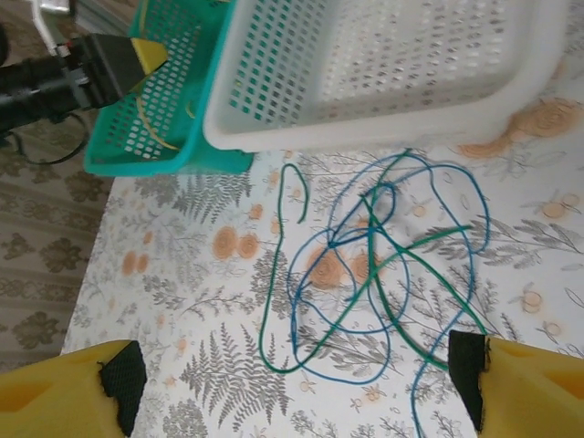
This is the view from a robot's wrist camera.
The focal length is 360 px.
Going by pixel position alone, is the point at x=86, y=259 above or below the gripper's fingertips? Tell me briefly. In the frame, the point at x=86, y=259 is above the gripper's fingertips.
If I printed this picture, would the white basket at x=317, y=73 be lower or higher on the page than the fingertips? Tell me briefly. In the picture, the white basket at x=317, y=73 appears higher than the fingertips.
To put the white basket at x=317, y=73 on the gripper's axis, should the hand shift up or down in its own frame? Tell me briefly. Shift up.
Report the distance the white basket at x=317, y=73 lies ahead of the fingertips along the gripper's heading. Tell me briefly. Looks like 35.2 centimeters.
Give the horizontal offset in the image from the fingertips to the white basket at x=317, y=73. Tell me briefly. About 2.6 centimeters to the right.
